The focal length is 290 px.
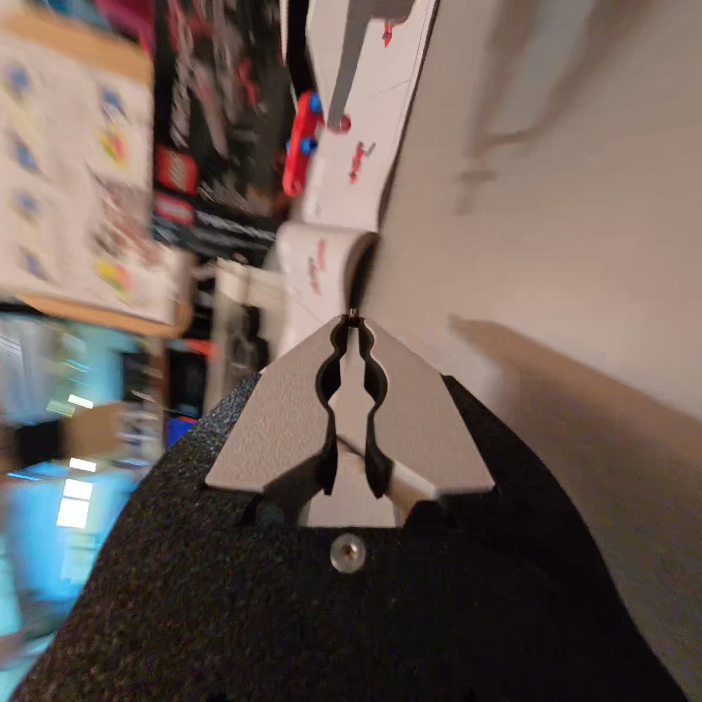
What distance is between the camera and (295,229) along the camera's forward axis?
0.282 metres

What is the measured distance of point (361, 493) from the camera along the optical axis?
0.235 meters

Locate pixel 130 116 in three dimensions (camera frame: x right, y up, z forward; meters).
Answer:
(-0.269, 0.287, 0.359)

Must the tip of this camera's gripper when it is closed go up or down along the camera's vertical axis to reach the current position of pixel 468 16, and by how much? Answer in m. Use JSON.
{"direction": "up", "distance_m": 0.174}

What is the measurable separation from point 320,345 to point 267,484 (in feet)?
0.186

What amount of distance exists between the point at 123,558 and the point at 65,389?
239.47 inches

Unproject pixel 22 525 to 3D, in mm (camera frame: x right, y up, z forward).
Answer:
(-4495, -2384, 4030)

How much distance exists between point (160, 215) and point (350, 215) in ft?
0.698

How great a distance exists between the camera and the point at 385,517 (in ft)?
0.697

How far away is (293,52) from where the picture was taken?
0.119 metres

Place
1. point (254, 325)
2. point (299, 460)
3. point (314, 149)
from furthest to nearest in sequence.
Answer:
point (254, 325) → point (314, 149) → point (299, 460)

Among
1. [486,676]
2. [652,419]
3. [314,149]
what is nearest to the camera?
[486,676]

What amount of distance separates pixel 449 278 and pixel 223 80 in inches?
11.68

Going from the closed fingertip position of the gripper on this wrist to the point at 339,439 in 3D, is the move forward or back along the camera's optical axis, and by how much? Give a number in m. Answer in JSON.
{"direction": "forward", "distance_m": 0.106}

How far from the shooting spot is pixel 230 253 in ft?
1.253

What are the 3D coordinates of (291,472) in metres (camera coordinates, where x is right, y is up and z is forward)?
(-0.013, -0.027, 0.067)

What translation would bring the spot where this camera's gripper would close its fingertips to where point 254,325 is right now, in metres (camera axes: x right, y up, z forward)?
(-0.138, 0.021, 0.267)

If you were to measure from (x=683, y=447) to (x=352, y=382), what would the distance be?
0.605ft

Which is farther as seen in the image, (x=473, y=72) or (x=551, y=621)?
(x=473, y=72)

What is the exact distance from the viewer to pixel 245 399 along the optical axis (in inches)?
3.43

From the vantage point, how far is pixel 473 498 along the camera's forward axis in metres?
0.062

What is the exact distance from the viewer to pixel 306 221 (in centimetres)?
30.8

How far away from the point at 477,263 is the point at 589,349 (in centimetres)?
6.7

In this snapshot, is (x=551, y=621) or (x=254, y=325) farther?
(x=254, y=325)

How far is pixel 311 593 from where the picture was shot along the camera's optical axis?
0.045 meters

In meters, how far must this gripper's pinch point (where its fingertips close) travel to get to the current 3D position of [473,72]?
0.155

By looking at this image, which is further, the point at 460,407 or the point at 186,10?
the point at 186,10
